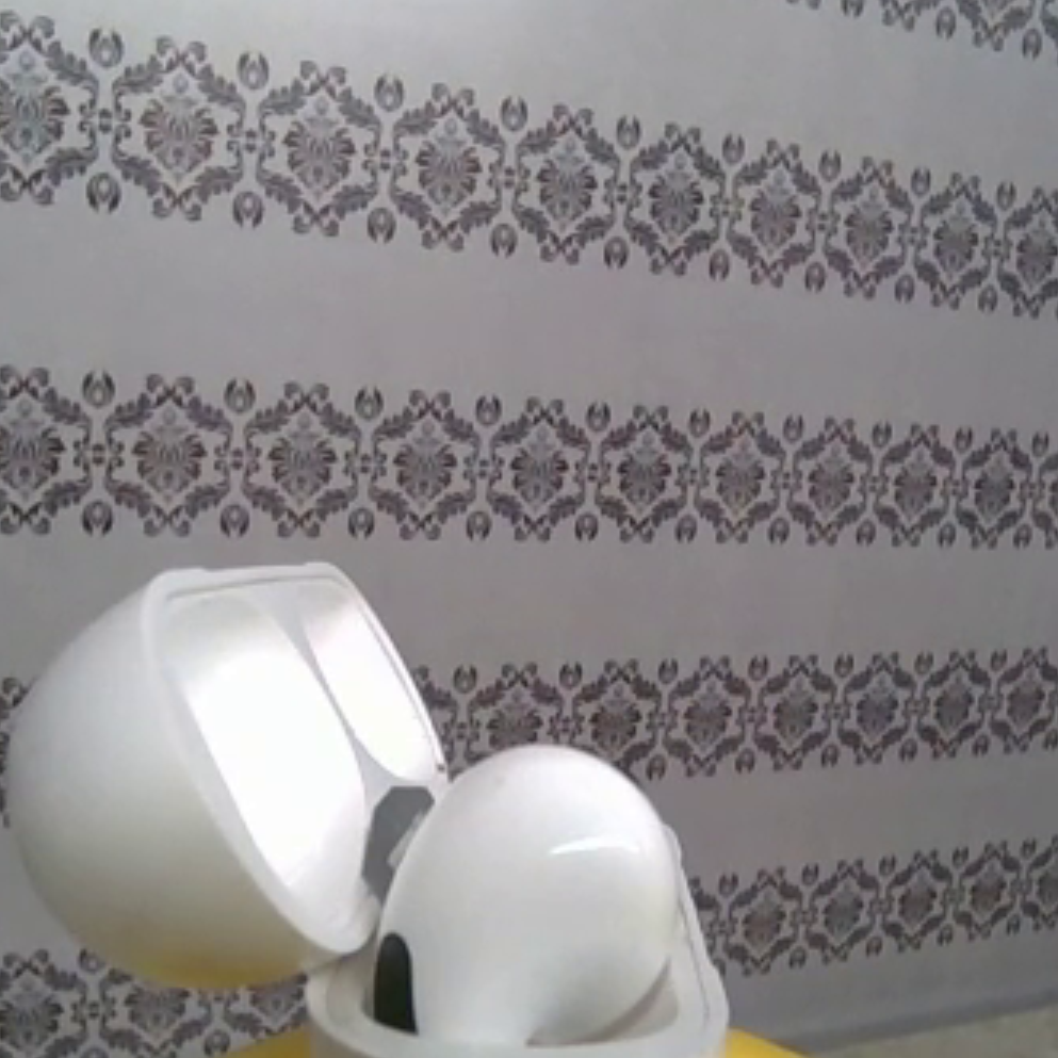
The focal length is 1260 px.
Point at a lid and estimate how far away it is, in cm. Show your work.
Pixel: (225, 755)
Edges: (138, 594), (307, 966)
Size in the image = √((307 - 138)² + (966 - 594)²) = 409 px
Physical size ≈ 2.4 cm
Distance = focal length × physical size / size in the image = 1260 × 2.4 / 409 = 7.4 cm
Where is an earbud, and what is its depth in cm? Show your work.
Pixel: (532, 925)
Edges: (391, 894), (679, 894)
Size in the image = 679 - 391 = 288 px
Physical size ≈ 1.7 cm
Distance = focal length × physical size / size in the image = 1260 × 1.7 / 288 = 7.4 cm
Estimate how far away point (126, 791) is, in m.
0.07
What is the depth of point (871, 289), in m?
0.67
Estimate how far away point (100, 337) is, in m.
0.53
